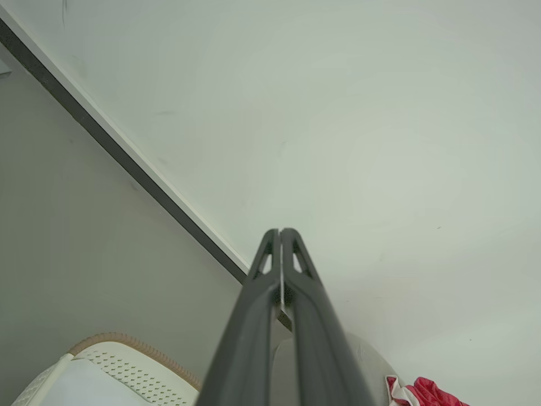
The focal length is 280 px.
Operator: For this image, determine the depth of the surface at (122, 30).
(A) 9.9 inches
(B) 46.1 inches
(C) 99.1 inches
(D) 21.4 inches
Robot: D
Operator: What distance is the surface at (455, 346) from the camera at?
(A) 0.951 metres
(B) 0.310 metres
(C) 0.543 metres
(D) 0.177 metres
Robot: A
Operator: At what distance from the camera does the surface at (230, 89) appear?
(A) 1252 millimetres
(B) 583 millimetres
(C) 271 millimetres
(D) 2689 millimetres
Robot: B
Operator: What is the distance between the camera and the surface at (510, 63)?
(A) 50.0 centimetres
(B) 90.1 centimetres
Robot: A
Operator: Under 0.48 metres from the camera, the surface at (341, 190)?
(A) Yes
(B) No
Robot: B
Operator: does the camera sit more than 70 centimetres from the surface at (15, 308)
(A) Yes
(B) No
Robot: B
